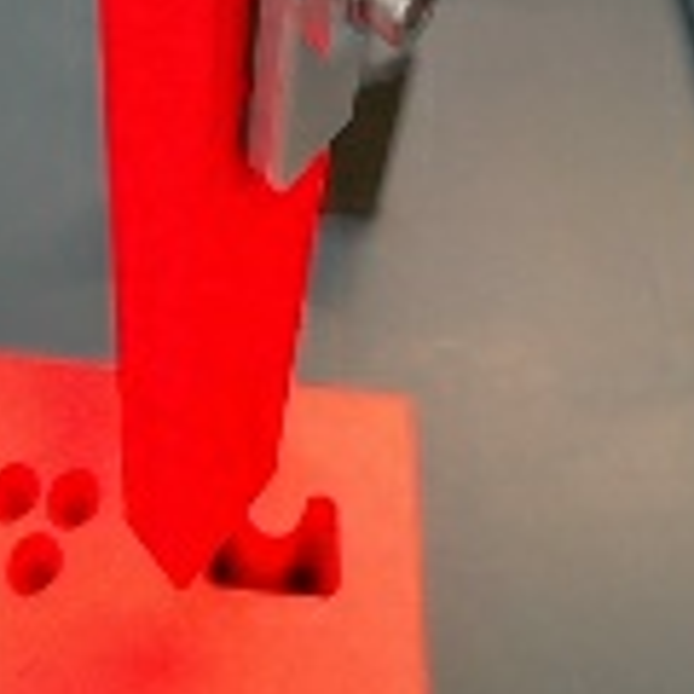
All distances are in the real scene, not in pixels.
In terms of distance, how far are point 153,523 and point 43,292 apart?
6.77 inches

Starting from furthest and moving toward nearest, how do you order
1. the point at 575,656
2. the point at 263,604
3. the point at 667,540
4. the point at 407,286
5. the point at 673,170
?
the point at 673,170, the point at 407,286, the point at 667,540, the point at 575,656, the point at 263,604

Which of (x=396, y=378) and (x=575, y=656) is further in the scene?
(x=396, y=378)

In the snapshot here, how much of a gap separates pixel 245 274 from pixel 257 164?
29mm

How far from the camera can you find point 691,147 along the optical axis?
0.462m

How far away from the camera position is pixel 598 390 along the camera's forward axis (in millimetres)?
399

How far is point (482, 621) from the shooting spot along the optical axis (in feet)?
1.150

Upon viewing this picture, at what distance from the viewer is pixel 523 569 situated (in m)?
0.361

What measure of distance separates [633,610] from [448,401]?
0.287 feet

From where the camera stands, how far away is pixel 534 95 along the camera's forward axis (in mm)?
461

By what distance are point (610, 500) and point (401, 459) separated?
0.107 meters

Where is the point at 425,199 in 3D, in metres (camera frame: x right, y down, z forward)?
(0.034, -0.051, 0.424)

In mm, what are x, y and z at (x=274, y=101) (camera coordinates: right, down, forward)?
(-11, -27, 132)

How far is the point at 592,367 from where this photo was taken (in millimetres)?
403

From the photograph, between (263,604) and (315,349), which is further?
(315,349)

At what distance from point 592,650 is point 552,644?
1.5cm

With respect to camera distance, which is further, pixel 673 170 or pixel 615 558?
pixel 673 170

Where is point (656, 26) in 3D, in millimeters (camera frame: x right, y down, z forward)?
(158, -126, 494)

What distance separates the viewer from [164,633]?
275 mm

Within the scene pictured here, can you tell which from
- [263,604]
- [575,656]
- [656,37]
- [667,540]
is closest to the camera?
[263,604]

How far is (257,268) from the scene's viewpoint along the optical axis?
0.563 feet

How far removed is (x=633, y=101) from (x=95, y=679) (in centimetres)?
33.8

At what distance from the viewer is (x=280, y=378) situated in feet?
0.694
